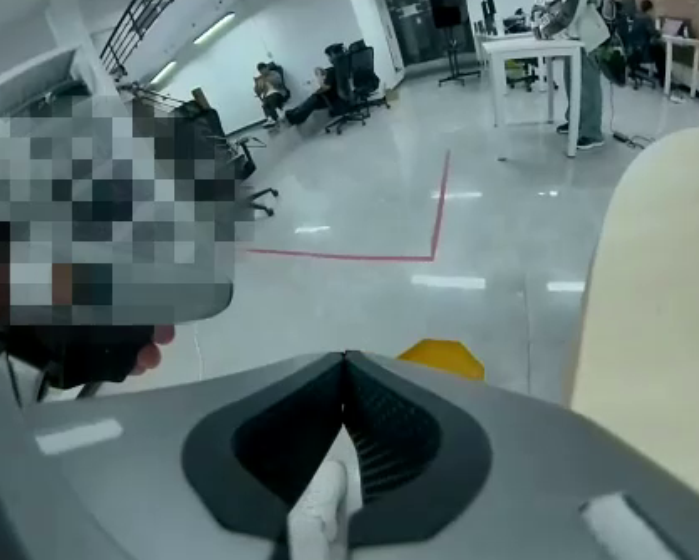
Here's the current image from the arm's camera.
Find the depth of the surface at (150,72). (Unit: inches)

142.1 inches.

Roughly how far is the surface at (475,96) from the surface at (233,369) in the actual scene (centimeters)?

395.1 centimeters.

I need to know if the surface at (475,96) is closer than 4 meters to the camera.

Yes.

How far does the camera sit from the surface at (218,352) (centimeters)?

121.1 centimeters.

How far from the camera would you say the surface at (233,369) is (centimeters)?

112.1 centimeters.

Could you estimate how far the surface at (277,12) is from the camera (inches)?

111.1 inches.

